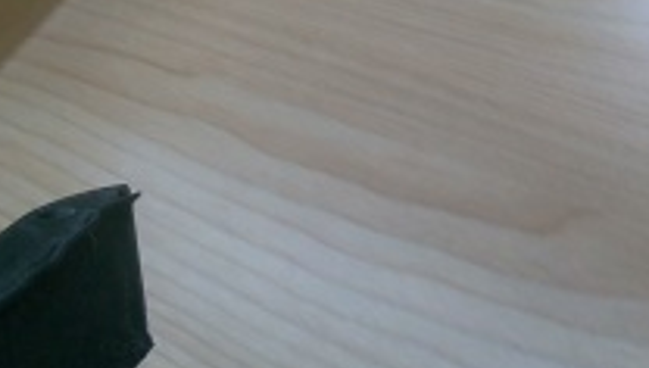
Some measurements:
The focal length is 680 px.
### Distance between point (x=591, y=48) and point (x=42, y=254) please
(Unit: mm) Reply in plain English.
The distance separating point (x=591, y=48) and point (x=42, y=254) is roughly 196 millimetres.

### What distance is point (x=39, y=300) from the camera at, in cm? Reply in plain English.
From the lens, point (x=39, y=300) is about 7.0 centimetres away.

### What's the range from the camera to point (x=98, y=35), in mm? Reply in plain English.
Point (x=98, y=35) sits 250 millimetres from the camera.

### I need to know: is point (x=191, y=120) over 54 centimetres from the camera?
no

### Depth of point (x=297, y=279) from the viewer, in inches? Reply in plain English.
Point (x=297, y=279) lies at roughly 7.4 inches from the camera.

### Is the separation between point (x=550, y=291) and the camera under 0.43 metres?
yes

